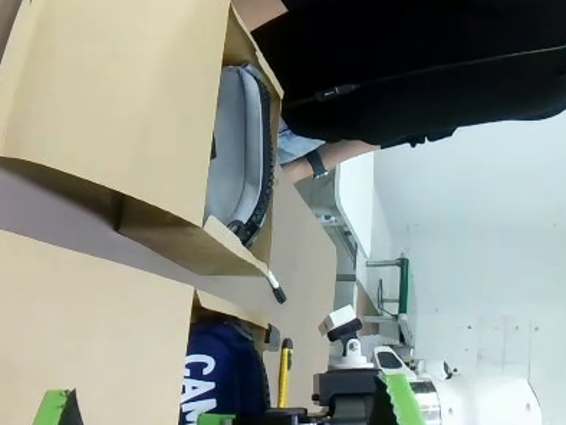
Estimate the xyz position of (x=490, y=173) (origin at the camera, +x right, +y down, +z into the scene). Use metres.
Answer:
(1.405, -0.282, 3.338)

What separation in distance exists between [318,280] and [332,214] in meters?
0.452

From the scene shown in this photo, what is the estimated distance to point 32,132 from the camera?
1.081ft

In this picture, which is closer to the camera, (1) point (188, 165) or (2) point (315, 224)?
(1) point (188, 165)

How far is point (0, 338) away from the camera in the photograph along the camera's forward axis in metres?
0.250

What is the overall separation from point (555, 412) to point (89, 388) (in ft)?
12.924

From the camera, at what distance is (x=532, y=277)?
368.9cm

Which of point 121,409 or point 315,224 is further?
point 315,224

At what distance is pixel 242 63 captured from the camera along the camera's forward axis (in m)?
0.591

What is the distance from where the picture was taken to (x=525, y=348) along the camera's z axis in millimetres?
3535

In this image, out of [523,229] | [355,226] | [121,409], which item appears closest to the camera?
[121,409]

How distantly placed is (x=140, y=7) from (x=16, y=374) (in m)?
0.300

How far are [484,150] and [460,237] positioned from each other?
95.4cm

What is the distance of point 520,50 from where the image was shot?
2.185 feet

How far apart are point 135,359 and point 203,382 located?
144 millimetres

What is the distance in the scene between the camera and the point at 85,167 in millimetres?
340

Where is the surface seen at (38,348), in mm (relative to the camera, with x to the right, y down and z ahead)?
(-142, 78, 272)

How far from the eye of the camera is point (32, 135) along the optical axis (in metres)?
0.328

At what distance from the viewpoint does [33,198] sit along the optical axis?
351 millimetres

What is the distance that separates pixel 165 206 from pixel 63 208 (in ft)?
0.270

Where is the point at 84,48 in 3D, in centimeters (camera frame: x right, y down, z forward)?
(-14.6, -12.7, 36.0)

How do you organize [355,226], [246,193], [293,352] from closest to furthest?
1. [246,193]
2. [293,352]
3. [355,226]

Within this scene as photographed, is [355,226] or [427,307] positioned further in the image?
[427,307]
